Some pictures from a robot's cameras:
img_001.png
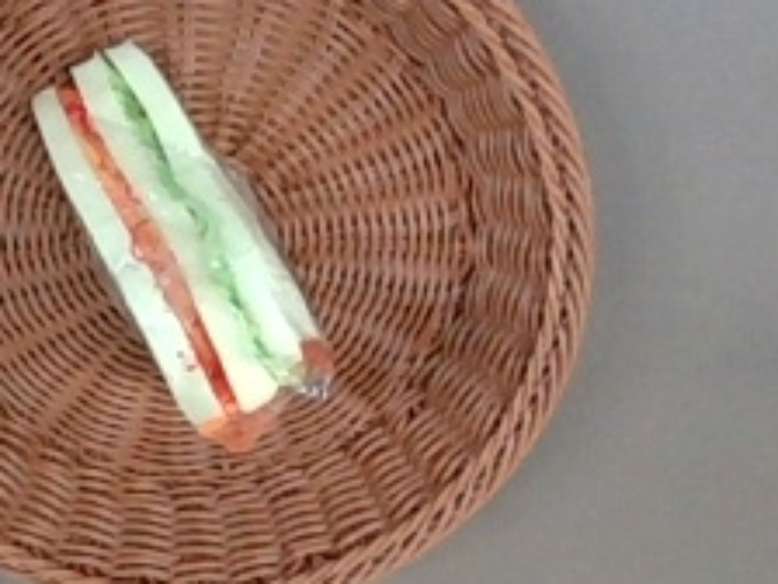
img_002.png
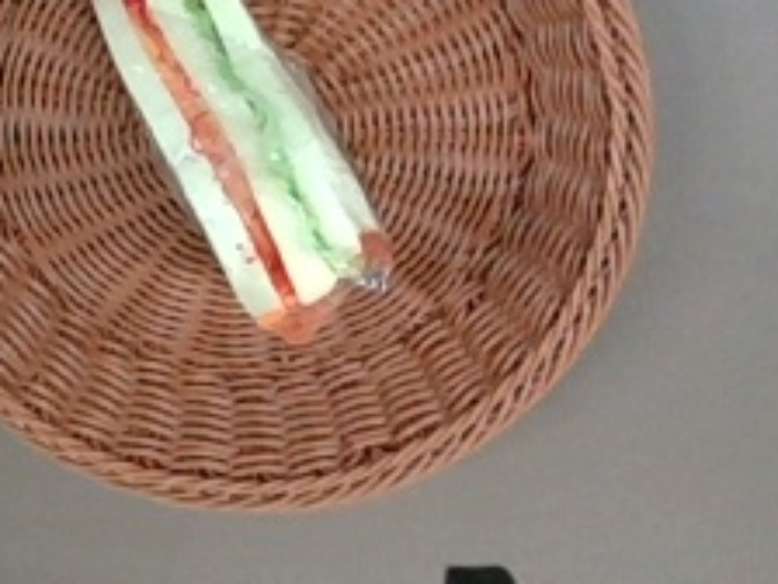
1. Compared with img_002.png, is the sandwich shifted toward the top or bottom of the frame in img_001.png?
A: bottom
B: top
A: bottom
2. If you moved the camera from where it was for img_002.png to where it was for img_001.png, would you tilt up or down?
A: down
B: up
B: up
